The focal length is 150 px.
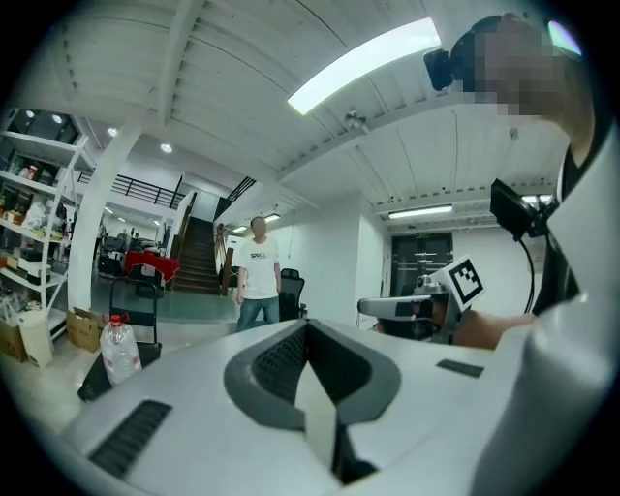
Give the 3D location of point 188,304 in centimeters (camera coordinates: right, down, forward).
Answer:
(-217.4, 103.3, 209.6)

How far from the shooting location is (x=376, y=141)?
1.53m

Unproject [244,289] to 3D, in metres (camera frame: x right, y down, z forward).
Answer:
(-0.744, 0.482, 1.576)

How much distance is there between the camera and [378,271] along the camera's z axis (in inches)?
125.42

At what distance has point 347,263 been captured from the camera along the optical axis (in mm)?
2590

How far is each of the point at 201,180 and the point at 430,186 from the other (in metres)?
9.48

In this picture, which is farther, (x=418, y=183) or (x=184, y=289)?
(x=184, y=289)

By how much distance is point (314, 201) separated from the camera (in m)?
3.11

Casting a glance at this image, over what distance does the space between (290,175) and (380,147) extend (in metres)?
1.39

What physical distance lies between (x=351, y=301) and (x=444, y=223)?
11.233 ft

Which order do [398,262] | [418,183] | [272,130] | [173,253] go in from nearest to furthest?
[272,130] → [418,183] → [173,253] → [398,262]

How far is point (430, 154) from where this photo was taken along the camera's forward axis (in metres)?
1.45

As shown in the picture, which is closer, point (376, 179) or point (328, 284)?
point (376, 179)

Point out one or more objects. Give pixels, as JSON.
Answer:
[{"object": "jug", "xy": [119, 346]}, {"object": "cart", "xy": [93, 381]}]

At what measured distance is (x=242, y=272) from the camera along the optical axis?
1.58 m

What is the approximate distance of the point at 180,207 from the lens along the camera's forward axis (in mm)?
2864

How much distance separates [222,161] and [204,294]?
2.98 meters

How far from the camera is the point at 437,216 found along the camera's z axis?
118.60 inches
